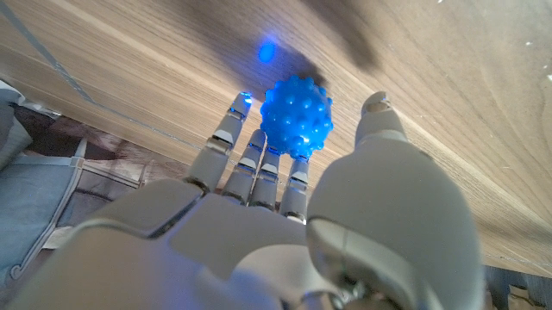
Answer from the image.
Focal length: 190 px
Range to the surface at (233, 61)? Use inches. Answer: The camera sees the surface at (233, 61) at a depth of 6.7 in.
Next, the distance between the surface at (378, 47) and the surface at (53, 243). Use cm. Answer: Taking depth into account, the surface at (378, 47) and the surface at (53, 243) are 79.3 cm apart.
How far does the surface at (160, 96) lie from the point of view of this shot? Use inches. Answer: The depth of the surface at (160, 96) is 10.6 in.
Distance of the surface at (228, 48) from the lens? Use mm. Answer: Looking through the camera, the surface at (228, 48) is about 160 mm away.
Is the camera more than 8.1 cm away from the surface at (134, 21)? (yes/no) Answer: Yes.
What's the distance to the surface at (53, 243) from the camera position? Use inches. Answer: The surface at (53, 243) has a depth from the camera of 19.7 in.
